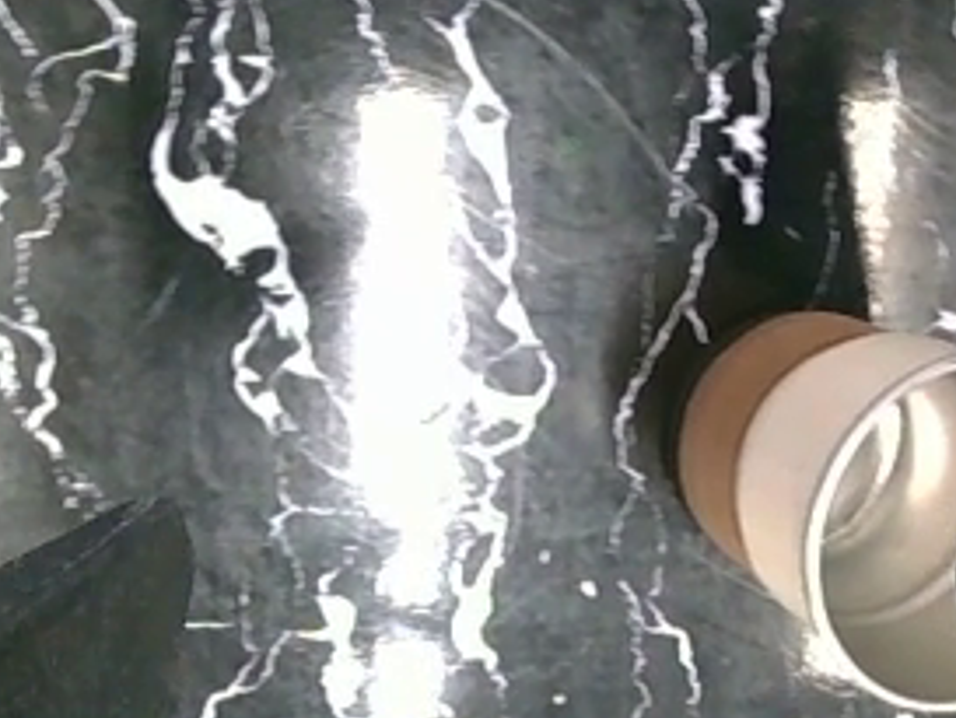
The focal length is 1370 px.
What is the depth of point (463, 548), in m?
0.333
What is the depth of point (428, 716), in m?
0.339
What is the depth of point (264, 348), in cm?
30.8
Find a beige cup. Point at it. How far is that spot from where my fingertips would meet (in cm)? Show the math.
Where the fingertips would meet: pixel (575, 533), depth ≈ 14.9 cm
Beige cup: pixel (842, 457), depth ≈ 27.2 cm
Ahead = object depth - fingertip depth = 27.2 - 14.9 = 12.3 cm
Right of the fingertips ≈ 5.1 cm
Down from the fingertips ≈ 0.1 cm
Total distance = √(ahead² + right² + down²) = √(12.3² + 5.1² + 0.1²) = 13.3 cm
